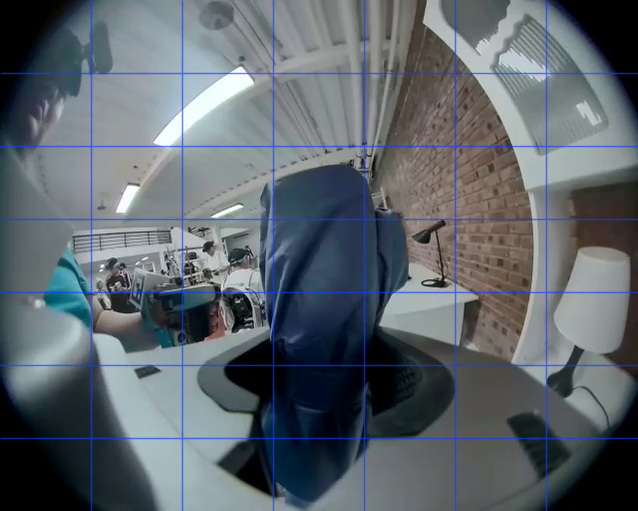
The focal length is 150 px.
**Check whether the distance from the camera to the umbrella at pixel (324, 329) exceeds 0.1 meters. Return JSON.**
{"result": false}

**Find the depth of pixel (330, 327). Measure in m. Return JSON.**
{"result_m": 0.08}

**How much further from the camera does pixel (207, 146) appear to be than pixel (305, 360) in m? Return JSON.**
{"result_m": 1.50}

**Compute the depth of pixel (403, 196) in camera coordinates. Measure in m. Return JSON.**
{"result_m": 1.81}

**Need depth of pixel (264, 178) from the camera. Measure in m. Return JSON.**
{"result_m": 2.97}

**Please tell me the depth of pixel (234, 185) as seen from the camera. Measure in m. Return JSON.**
{"result_m": 3.06}

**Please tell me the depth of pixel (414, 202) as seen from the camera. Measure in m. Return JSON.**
{"result_m": 1.51}

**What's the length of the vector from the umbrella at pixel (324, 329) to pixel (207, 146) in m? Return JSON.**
{"result_m": 2.77}

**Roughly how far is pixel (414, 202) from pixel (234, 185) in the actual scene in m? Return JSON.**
{"result_m": 3.62}

